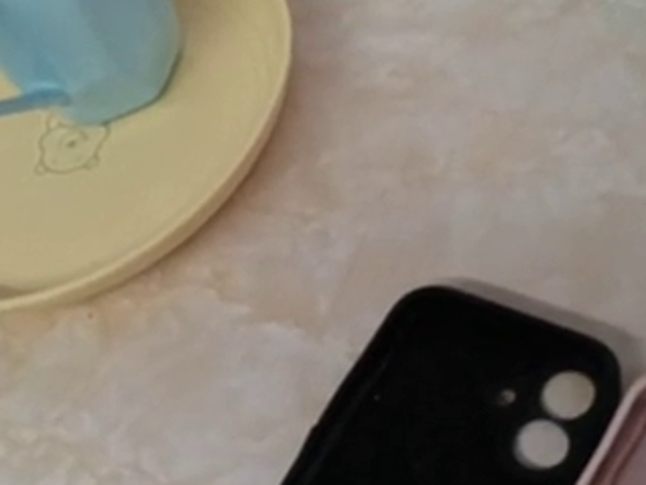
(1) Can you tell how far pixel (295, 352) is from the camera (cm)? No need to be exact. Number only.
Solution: 34
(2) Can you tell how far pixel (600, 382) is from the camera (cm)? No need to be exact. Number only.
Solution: 30
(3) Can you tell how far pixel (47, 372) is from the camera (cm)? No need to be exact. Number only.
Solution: 36
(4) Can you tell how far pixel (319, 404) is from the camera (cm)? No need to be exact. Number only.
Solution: 32
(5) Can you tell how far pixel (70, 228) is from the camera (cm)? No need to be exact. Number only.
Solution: 39
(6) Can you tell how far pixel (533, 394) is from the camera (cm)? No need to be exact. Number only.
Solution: 30
